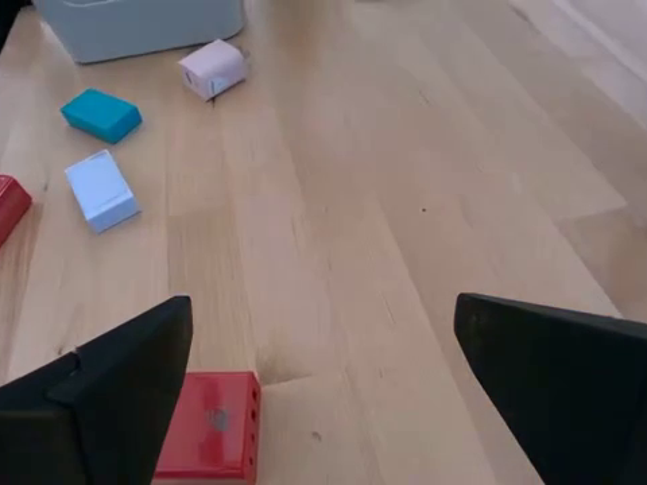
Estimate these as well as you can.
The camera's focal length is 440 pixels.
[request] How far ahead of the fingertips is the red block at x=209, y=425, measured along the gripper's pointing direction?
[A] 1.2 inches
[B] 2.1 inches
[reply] B
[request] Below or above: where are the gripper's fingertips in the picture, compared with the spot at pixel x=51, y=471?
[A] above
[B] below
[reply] A
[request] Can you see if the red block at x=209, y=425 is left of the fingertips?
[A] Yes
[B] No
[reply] A
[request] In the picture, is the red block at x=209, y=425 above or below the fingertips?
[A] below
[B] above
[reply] A
